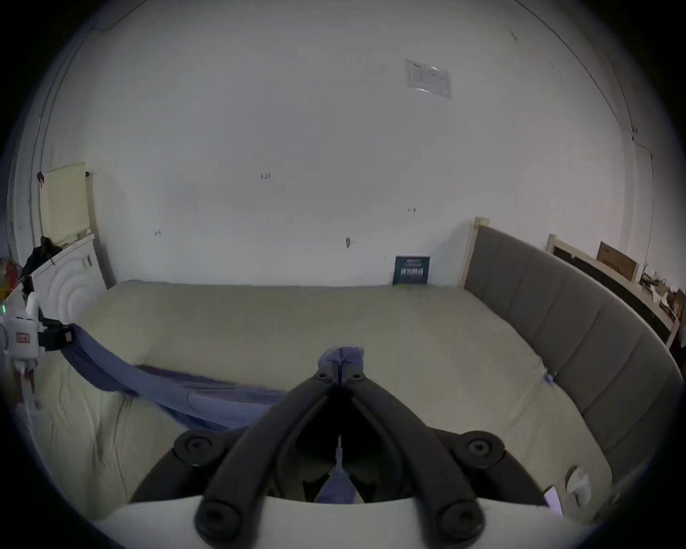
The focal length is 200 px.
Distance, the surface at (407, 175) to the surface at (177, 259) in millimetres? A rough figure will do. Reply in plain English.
Straight line: 1128mm.
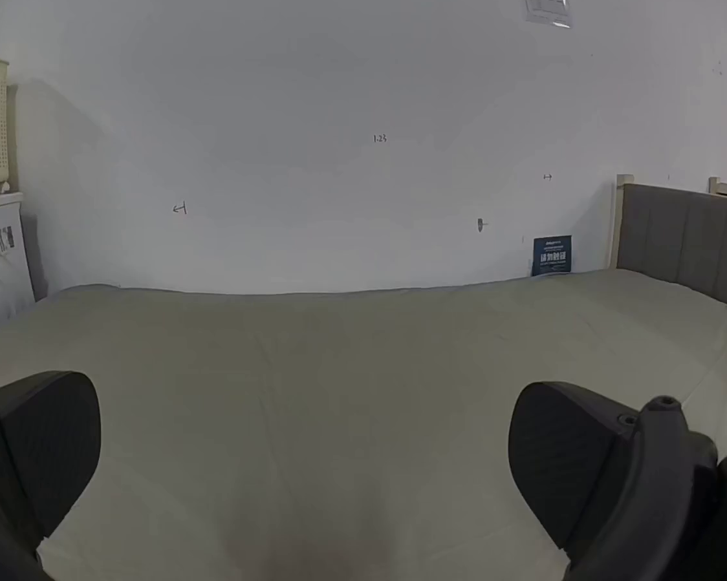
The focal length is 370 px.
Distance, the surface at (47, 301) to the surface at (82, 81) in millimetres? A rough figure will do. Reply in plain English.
Straight line: 752mm.
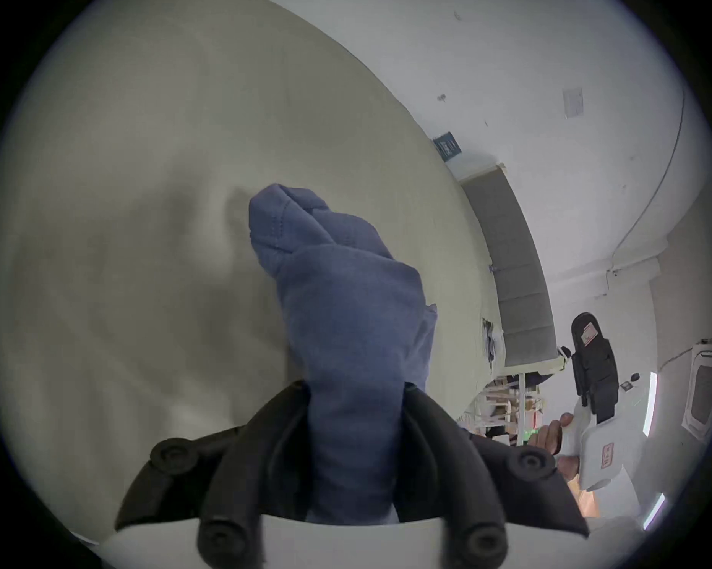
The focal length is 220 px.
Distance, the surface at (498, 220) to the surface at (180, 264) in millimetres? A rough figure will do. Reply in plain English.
Straight line: 1314mm.
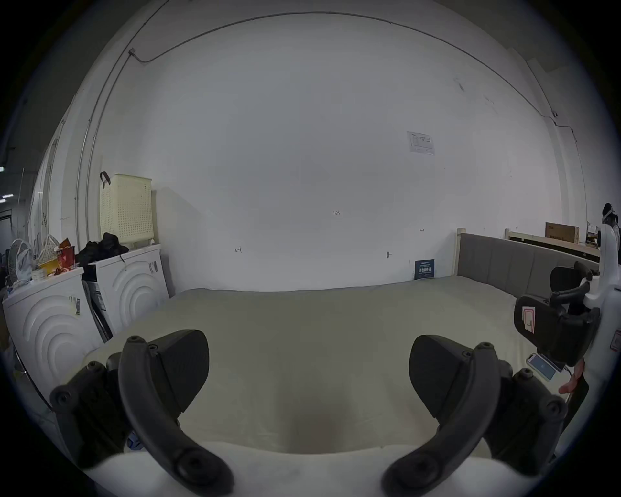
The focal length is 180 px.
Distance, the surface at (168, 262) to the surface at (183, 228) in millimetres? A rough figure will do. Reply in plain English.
Straight line: 314mm.
